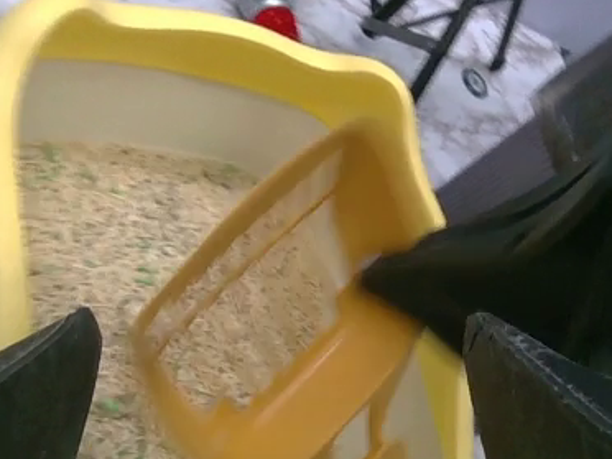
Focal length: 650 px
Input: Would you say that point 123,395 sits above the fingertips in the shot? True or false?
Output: False.
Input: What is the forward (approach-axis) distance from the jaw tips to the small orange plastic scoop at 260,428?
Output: Approx. 0.011 meters.
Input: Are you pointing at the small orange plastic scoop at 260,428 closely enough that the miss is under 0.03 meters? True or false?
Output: False.
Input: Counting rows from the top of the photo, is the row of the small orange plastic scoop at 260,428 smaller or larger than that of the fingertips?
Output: Larger.
